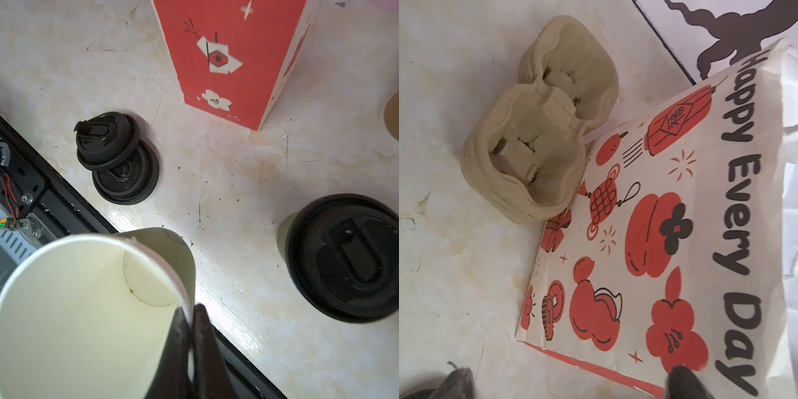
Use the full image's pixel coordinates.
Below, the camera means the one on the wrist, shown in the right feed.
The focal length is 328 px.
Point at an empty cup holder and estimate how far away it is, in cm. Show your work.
Location: (540, 126)
Endpoints: (503, 92), (585, 148)
Apparent size = sqrt((585 - 503)**2 + (148 - 92)**2) = 99 px
True size ~ 9.5 cm
Distance from the camera = focal length * true size / apparent size = 328 * 9.5 / 99 = 31.5 cm
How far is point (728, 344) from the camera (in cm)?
15.9
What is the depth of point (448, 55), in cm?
34.8
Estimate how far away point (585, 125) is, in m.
0.34
